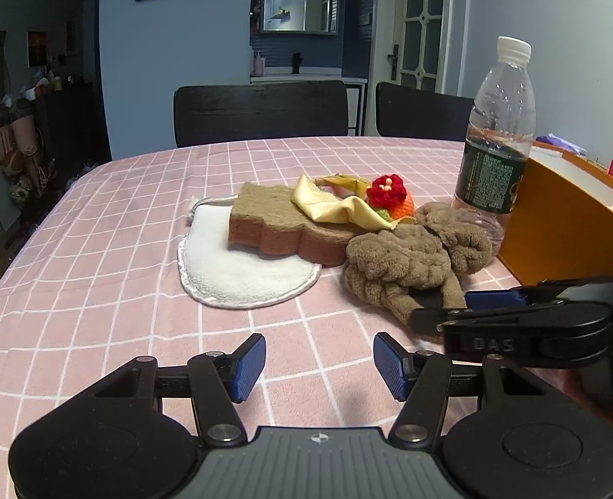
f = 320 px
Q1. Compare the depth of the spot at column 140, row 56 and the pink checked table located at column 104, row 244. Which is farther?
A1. I'd go with the spot at column 140, row 56.

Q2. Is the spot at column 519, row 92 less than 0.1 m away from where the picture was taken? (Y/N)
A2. N

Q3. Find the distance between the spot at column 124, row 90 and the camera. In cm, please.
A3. The depth is 151.3 cm.

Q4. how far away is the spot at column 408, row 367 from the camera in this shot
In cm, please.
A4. Looks like 10.0 cm.

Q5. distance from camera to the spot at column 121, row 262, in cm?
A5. The spot at column 121, row 262 sits about 28.5 cm away.

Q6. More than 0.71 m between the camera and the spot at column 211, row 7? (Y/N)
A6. Y

